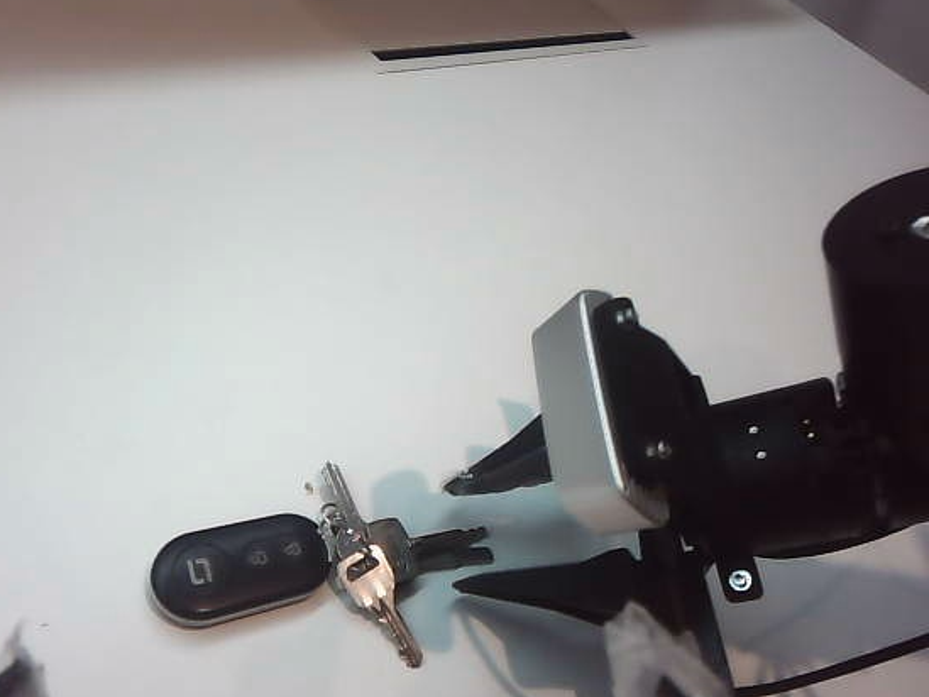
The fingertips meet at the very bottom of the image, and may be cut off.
fingertips → the black fob (metres): 0.198
